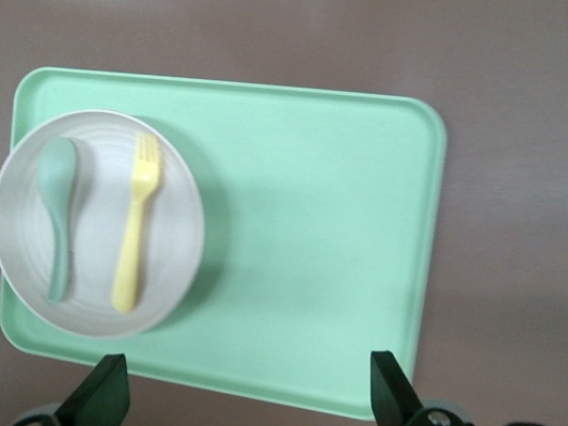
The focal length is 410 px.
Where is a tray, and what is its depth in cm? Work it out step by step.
Position in the image: (318, 180)
Endpoints: (201, 387), (234, 84)
Apparent span = √((234 − 201)² + (387 − 84)²) = 305 px
Real span ≈ 26.8 cm
Depth = focal length × real span / apparent span = 410 × 26.8 / 305 = 36.0 cm
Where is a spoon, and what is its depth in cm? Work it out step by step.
Position in the image: (57, 167)
Endpoints: (50, 300), (59, 137)
Apparent span = √((59 − 50)² + (300 − 137)²) = 163 px
Real span ≈ 14.7 cm
Depth = focal length × real span / apparent span = 410 × 14.7 / 163 = 37.0 cm
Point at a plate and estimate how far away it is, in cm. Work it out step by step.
Position in the image: (101, 135)
Endpoints: (97, 110), (97, 336)
Apparent span = 336 − 110 = 226 px
Real span ≈ 19.6 cm
Depth = focal length × real span / apparent span = 410 × 19.6 / 226 = 35.6 cm
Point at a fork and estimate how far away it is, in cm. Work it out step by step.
Position in the image: (147, 170)
Endpoints: (124, 312), (152, 135)
Apparent span = √((152 − 124)² + (312 − 135)²) = 179 px
Real span ≈ 15.7 cm
Depth = focal length × real span / apparent span = 410 × 15.7 / 179 = 36.0 cm
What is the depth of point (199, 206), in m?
0.357
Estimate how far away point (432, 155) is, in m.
0.329
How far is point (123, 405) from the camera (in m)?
0.145
